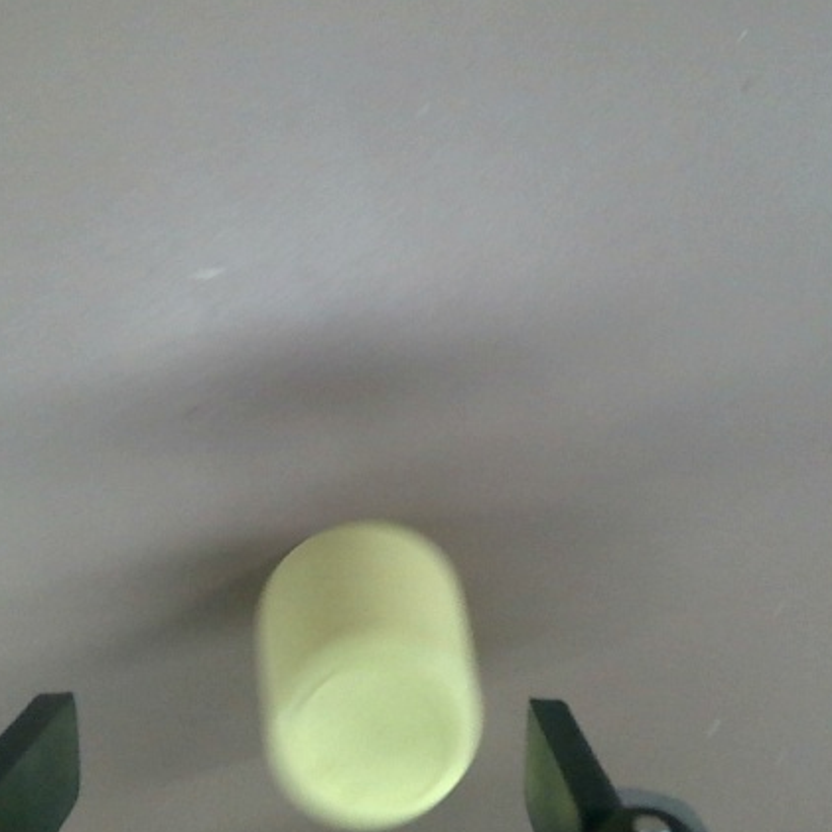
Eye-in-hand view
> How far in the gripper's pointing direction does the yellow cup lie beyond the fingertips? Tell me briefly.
4 centimeters along the approach axis.
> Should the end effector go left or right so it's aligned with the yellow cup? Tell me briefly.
Easy: right.
